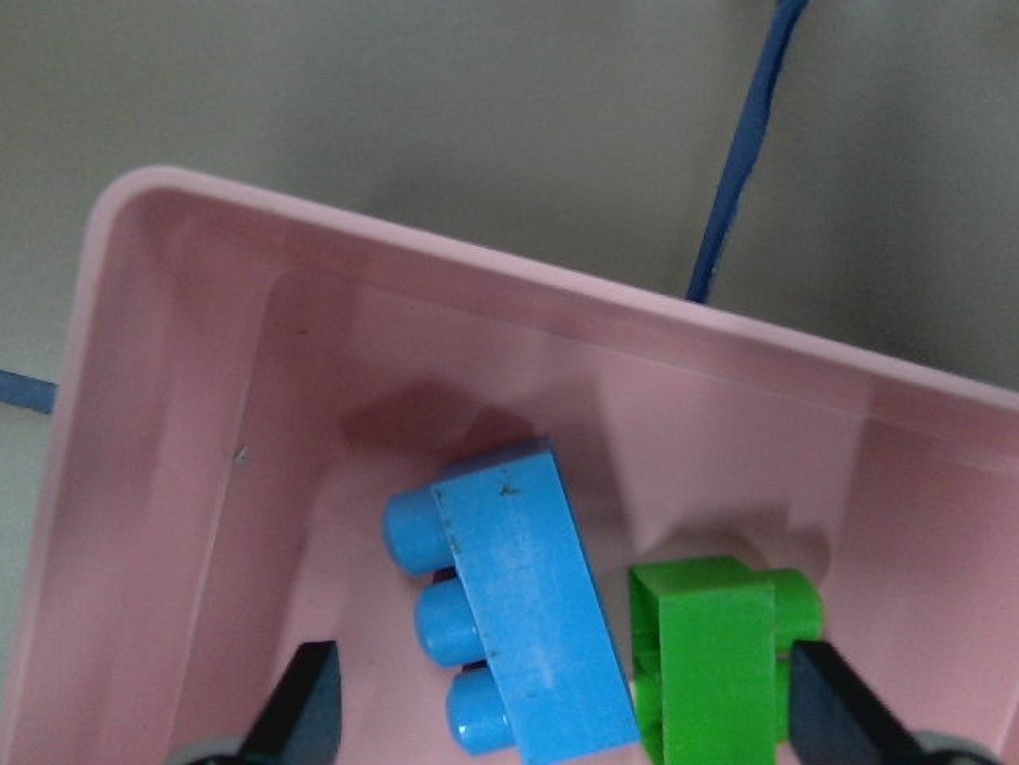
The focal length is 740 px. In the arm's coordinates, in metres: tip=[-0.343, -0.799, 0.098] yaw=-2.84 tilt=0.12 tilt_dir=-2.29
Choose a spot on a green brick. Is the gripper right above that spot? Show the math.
Green brick: pixel (717, 622)
Spot straight below the gripper: (535, 563)
Gap right in the image ≈ 0.056 m
Gap up in the image ≈ -0.022 m
Image right, in the arm's axes = (cos(yaw), sin(yaw)) = (cos(-2.84), sin(-2.84)) = (-0.955, -0.297)
Image up, in the arm's axes = (-sin(yaw), cos(yaw)) = (0.297, -0.955)
Move = gap right * image right + gap up * image up = 0.056 * (-0.955, -0.297) + (-0.022) * (0.297, -0.955) = (-0.060, 0.004) m
Target = tip + move = (-0.343, -0.799) + (-0.060, 0.004) = (-0.403, -0.795) m
Length of the move = sqrt((-0.060)^2 + 0.004^2) = 0.060 m
Lined up (within 0.02 m)? 0.060 >= 0.02, so no
